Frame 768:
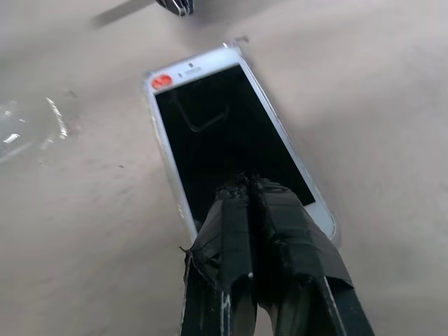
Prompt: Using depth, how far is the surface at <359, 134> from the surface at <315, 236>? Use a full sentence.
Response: The distance of the surface at <359, 134> from the surface at <315, 236> is about 3.6 inches.

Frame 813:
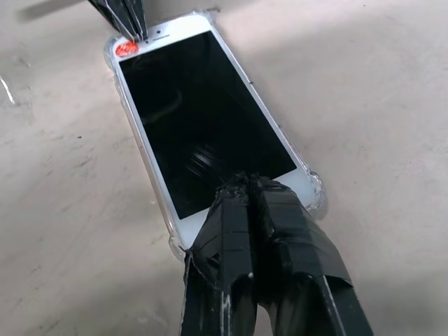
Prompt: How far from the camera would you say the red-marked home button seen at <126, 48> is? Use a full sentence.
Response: The z-distance from the camera to the red-marked home button seen at <126, 48> is 5.2 inches.

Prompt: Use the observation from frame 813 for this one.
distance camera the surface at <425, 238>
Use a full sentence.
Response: The distance from the camera to the surface at <425, 238> comes out to 3.5 inches.

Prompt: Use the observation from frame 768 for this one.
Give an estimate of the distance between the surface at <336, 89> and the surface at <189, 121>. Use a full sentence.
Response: The distance from the surface at <336, 89> to the surface at <189, 121> is 3.2 inches.

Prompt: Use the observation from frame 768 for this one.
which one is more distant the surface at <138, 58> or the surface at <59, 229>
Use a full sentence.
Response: Comparing the surface at <138, 58> with the surface at <59, 229>, the object at greater depth is the surface at <138, 58>.

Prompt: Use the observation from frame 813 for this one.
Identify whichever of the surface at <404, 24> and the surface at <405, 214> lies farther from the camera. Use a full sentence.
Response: For the surface at <404, 24> versus the surface at <405, 214>, the deeper object is the surface at <404, 24>.

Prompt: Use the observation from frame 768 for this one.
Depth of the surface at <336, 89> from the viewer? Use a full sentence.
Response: Seen from the camera, the surface at <336, 89> lies at a depth of 5.8 inches.

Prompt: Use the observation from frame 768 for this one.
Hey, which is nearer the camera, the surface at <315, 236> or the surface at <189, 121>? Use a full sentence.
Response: Comparing the surface at <315, 236> with the surface at <189, 121>, the nearer to the camera is the surface at <315, 236>.

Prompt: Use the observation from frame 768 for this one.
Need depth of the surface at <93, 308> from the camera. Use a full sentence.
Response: The surface at <93, 308> lies at roughly 4.5 inches from the camera.

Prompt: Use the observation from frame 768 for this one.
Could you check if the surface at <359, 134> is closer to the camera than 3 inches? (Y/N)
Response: N.

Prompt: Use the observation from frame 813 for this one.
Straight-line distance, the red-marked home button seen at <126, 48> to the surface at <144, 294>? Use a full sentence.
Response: A string stretched from the red-marked home button seen at <126, 48> to the surface at <144, 294> would measure 4.3 inches.

